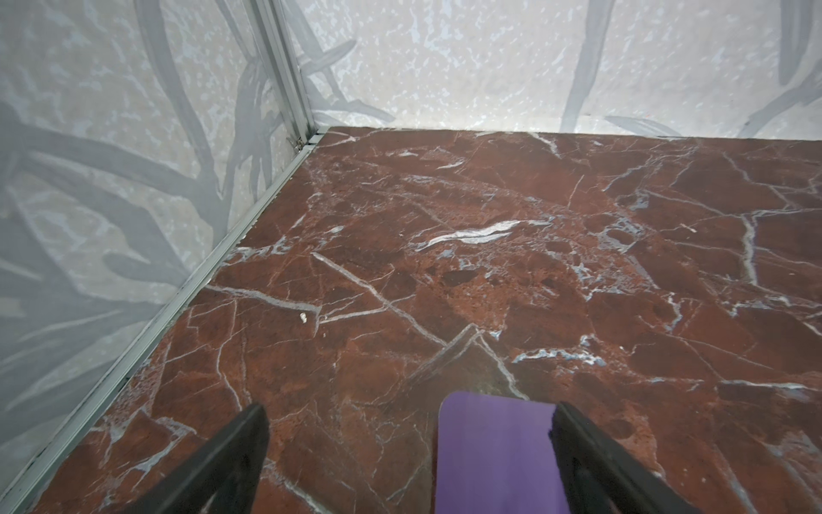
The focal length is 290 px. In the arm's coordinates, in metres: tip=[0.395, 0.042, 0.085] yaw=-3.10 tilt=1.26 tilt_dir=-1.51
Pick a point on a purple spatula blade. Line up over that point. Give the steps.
Purple spatula blade: at (493, 454)
Where the gripper would land: (417, 475)
Gap right in the image: about 0.035 m
Gap up in the image: about 0.003 m
Image right, in the arm's axes = (cos(yaw), sin(yaw)) = (cos(-3.10), sin(-3.10)) = (-0.999, -0.042)
Image up, in the arm's axes = (-sin(yaw), cos(yaw)) = (0.042, -0.999)
Move = gap right * image right + gap up * image up = 0.035 * (-0.999, -0.042) + 0.003 * (0.042, -0.999) = (-0.035, -0.004) m
New position = tip + move = (0.395, 0.042) + (-0.035, -0.004) = (0.360, 0.038) m
Length of the move = sqrt((-0.035)^2 + (-0.004)^2) = 0.035 m
Lined up before the move (within 0.02 m)? 0.035 >= 0.02, so no
